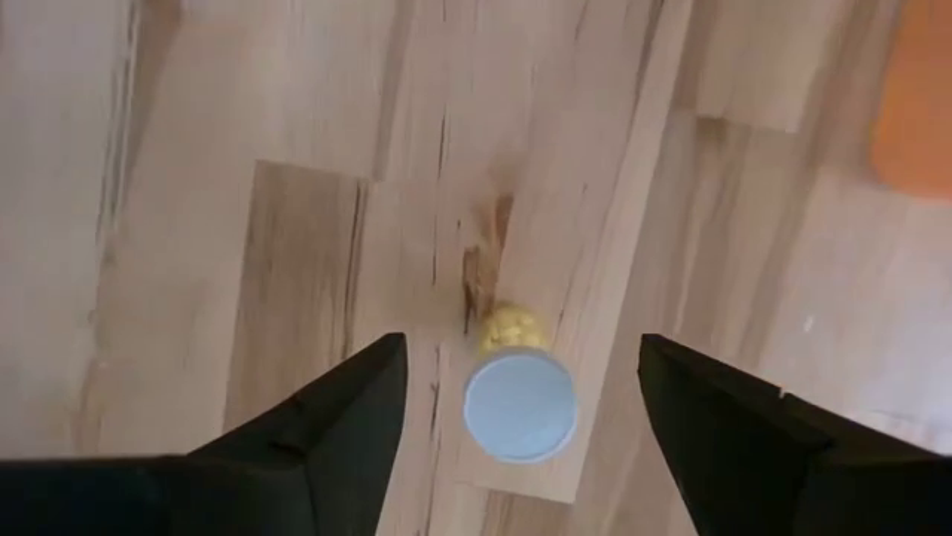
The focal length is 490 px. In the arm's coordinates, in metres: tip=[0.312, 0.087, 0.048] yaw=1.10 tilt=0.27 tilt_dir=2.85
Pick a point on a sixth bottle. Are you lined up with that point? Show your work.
Sixth bottle: at (519, 405)
Going straight down, the gripper lands at: (529, 353)
Error right in the picture ≈ -0.003 m
Error up in the picture ≈ -0.012 m
Picture right, in the arm's axes = (cos(yaw), sin(yaw)) = (cos(1.10), sin(1.10)) = (0.454, 0.891)
Picture up, in the arm's axes = (-sin(yaw), cos(yaw)) = (-0.891, 0.454)
Move = error right × picture right + error up × picture up = -0.003 × (0.454, 0.891) + (-0.012) × (-0.891, 0.454) = (0.009, -0.008) m
Goal = tip + move = (0.312, 0.087) + (0.009, -0.008) = (0.321, 0.079) m
Length of the move = √(0.009² + (-0.008)²) = 0.012 m
Lined up (within 0.02 m)? 0.012 < 0.02, so yes
